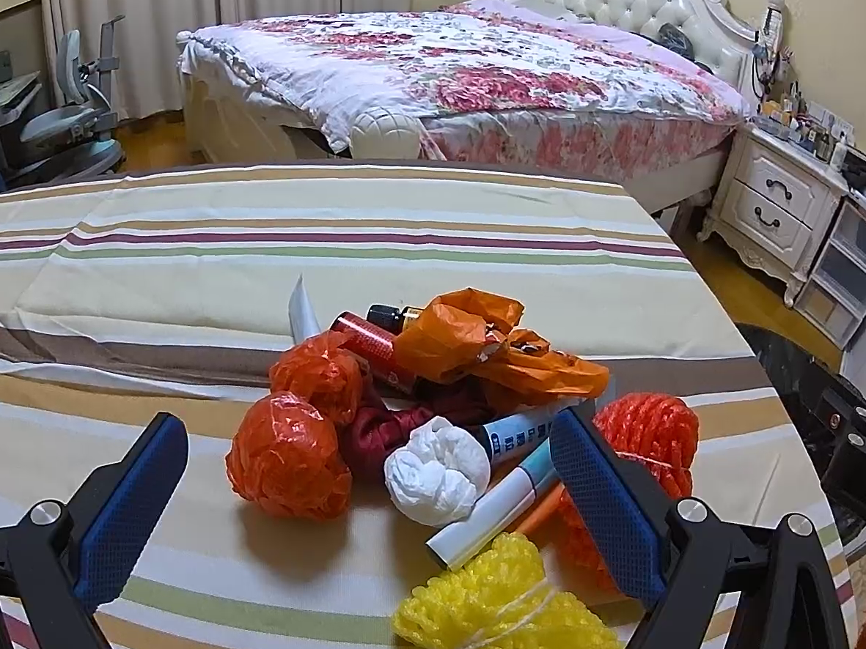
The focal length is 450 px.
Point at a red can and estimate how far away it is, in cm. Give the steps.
Location: (367, 340)
Edge pixels: (341, 314), (414, 384)
Size in the image = sqrt((414 - 341)^2 + (384 - 314)^2) = 101 px
Real size ≈ 5.2 cm
Depth = focal length * real size / size in the image = 450 * 5.2 / 101 = 23.2 cm
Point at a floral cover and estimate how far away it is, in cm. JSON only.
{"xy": [498, 82], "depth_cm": 72.5}
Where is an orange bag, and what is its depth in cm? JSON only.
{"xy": [286, 466], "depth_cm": 14.1}
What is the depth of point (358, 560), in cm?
15.7
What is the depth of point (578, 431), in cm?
9.4
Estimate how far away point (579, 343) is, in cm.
24.8
